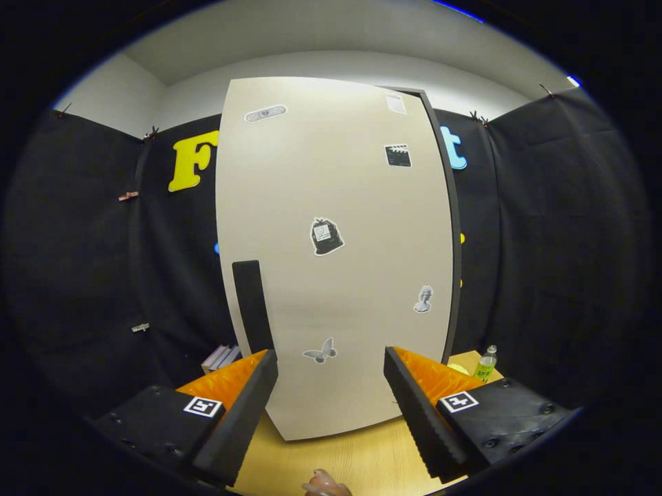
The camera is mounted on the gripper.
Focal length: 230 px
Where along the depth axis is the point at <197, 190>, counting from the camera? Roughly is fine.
0.78 metres
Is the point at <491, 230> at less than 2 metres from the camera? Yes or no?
yes
